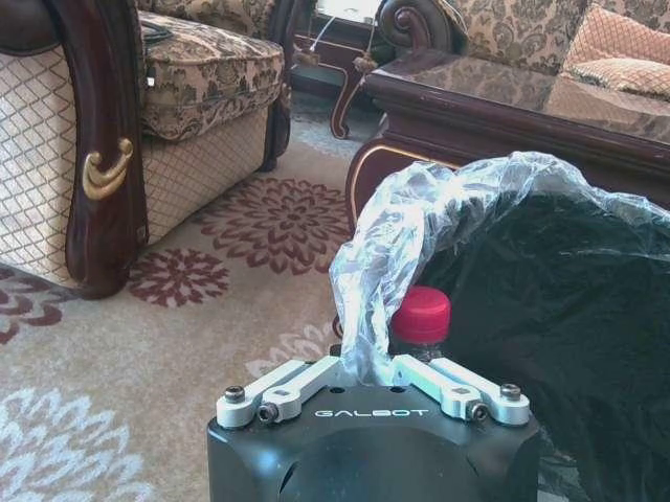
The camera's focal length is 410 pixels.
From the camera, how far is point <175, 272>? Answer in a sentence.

Point <175, 272> is at a depth of 93.7 centimeters.

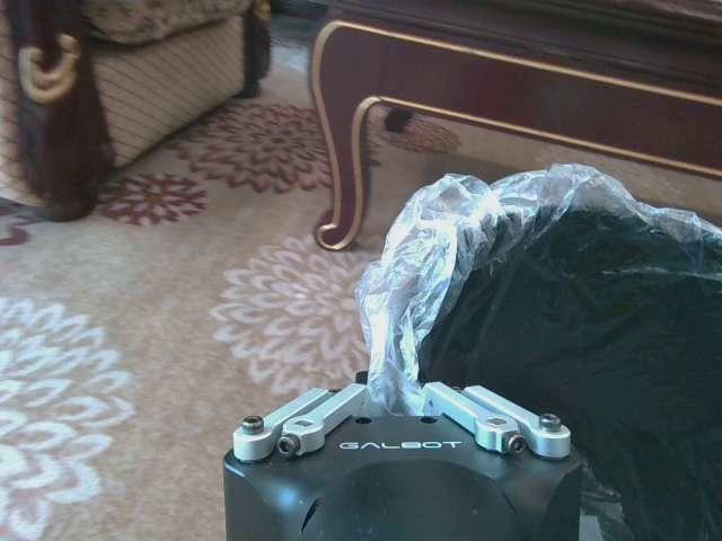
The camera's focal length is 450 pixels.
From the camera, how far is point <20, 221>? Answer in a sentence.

Point <20, 221> is at a depth of 82.9 centimeters.

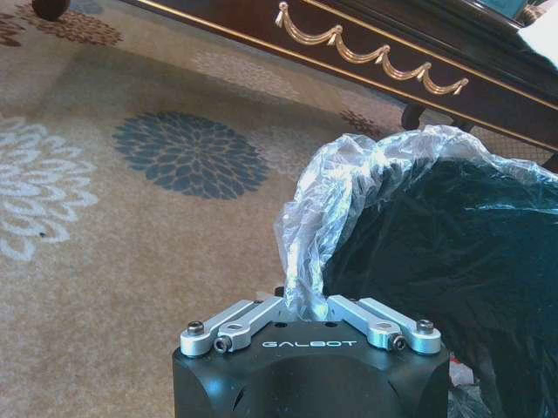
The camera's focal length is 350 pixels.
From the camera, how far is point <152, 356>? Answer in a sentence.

Point <152, 356> is at a depth of 45.4 centimeters.

